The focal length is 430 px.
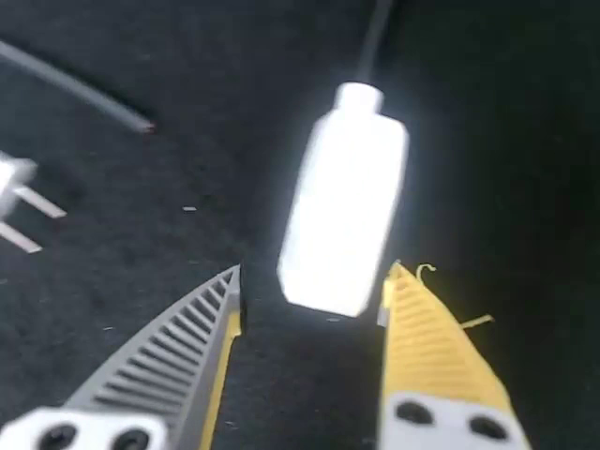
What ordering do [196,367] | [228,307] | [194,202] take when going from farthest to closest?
[194,202] > [228,307] > [196,367]

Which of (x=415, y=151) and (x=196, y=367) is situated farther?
(x=415, y=151)

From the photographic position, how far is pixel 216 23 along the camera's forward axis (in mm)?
114

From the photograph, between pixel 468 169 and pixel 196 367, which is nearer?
pixel 196 367

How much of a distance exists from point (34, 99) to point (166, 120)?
3.6 centimetres

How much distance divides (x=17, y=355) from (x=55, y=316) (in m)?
0.021

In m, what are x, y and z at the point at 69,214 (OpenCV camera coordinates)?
(-0.066, -0.001, 0.129)

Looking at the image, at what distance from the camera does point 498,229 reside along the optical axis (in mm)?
135

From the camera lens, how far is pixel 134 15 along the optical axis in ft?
0.370

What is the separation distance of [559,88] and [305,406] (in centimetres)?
13.0

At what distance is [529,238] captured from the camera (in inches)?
5.37

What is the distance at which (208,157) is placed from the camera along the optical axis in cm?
12.5

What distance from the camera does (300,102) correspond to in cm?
12.2

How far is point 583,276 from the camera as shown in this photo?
14.1 centimetres

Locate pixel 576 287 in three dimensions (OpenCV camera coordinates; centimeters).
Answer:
(9.5, 2.3, 14.2)

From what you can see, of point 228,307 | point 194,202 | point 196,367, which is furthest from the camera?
point 194,202

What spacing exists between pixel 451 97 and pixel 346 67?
0.104 feet

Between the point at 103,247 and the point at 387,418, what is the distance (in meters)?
0.098

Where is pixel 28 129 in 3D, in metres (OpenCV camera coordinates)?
(-0.073, -0.025, 0.121)

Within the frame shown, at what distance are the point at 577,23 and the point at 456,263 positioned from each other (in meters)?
0.076

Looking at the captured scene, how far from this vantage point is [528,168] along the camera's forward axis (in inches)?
5.10

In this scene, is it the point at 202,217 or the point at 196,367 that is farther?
the point at 202,217

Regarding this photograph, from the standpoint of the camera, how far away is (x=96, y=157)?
12.4 cm
